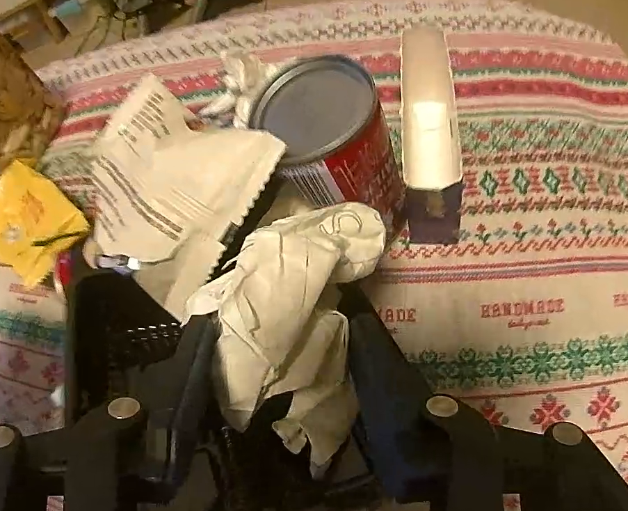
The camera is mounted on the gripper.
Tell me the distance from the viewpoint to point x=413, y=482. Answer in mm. Roughly 68 millimetres.
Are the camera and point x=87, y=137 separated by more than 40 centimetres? nope
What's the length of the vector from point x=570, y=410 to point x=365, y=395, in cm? approx 12.0 centimetres
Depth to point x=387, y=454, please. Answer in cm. 7.6 centimetres or so.
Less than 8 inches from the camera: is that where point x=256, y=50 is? nope
